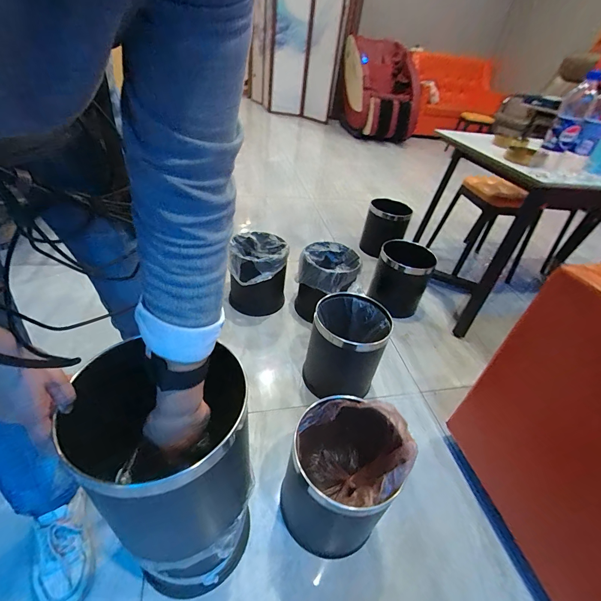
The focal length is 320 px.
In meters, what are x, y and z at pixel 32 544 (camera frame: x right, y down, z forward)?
(-0.531, 0.484, 0.642)

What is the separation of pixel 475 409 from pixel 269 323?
0.82m

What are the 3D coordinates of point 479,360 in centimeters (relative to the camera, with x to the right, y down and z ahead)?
(67.6, 22.6, 122.4)

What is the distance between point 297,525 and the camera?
731 mm

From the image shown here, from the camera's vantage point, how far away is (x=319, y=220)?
2100mm

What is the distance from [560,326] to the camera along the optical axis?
720 millimetres

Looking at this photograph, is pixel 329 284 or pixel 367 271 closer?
pixel 329 284

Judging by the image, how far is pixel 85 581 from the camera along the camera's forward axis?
1.981 ft

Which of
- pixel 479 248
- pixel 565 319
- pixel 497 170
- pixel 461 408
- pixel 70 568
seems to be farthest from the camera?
pixel 479 248

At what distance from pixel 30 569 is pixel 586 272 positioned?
3.853 ft

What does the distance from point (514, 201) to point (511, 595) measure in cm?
131.7

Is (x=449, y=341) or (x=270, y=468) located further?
(x=449, y=341)

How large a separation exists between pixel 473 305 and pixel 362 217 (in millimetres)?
822

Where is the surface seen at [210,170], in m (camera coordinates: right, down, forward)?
(-0.069, -0.099, 0.247)

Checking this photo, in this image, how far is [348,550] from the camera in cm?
71.0

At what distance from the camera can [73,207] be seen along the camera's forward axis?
1.477 feet

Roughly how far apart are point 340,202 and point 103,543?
198.3 cm

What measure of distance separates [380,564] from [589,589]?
0.69m

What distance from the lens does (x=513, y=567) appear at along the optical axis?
2.327ft

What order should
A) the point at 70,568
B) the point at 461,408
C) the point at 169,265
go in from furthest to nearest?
the point at 461,408
the point at 70,568
the point at 169,265

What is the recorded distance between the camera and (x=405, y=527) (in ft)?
2.44

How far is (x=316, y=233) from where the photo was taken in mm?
2061
